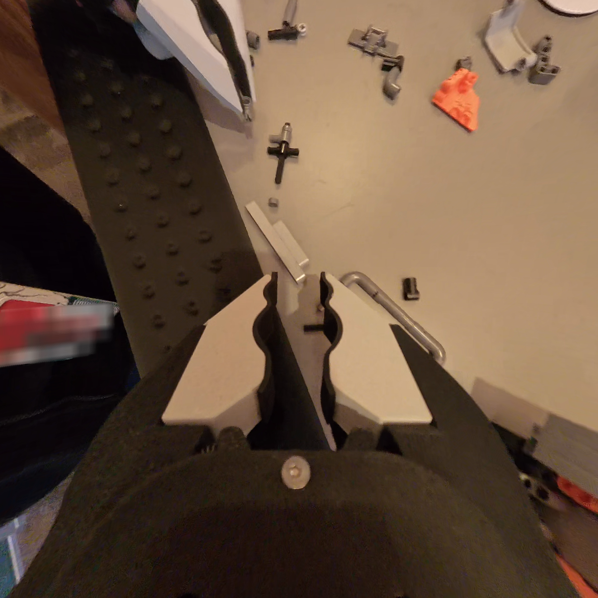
Between point <23, 567> and point <142, 75>, which is nearer the lens? Answer in a sentence. -> Of point <142, 75> and point <23, 567>, nearest the camera position is point <142, 75>.
Compute the depth of point <38, 462> in camera coordinates. Tell me briefly. -> Measured from the camera, point <38, 462> is 19.4 cm away.
What's the distance to point <52, 3> from the camera position? Tell me briefly. -> The range from the camera to point <52, 3> is 19.1 cm.
Need depth of point <314, 210> from the camera. Tell me briefly. -> The photo places point <314, 210> at a depth of 18.7 cm.
What's the 3D distance point <38, 462> to point <23, 567>? Tell me briefly. -> Point <38, 462> and point <23, 567> sit about 179.7 cm from each other.
